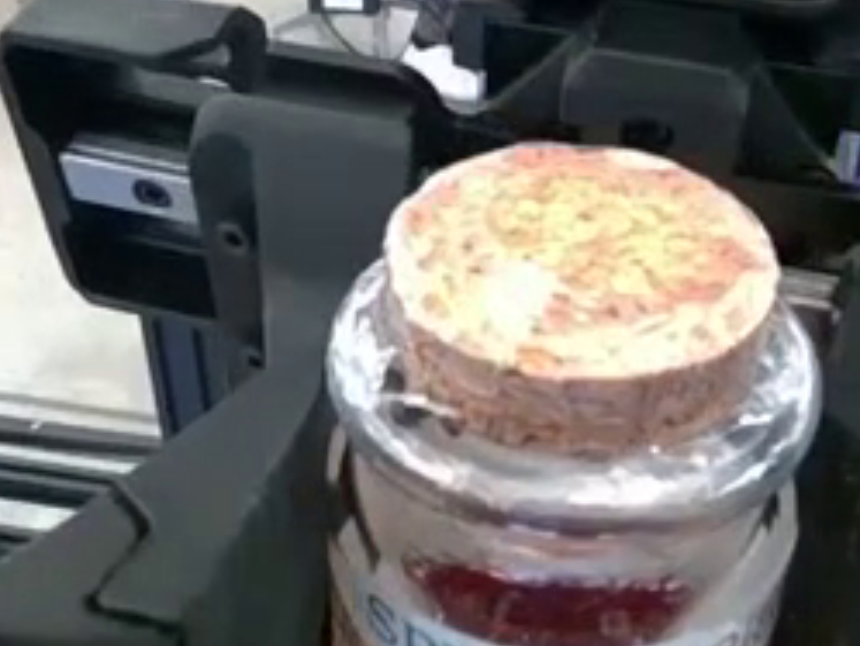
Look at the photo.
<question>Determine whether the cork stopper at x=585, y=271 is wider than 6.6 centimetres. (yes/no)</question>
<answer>No.</answer>
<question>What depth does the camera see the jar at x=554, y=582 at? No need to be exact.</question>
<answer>8 centimetres.</answer>
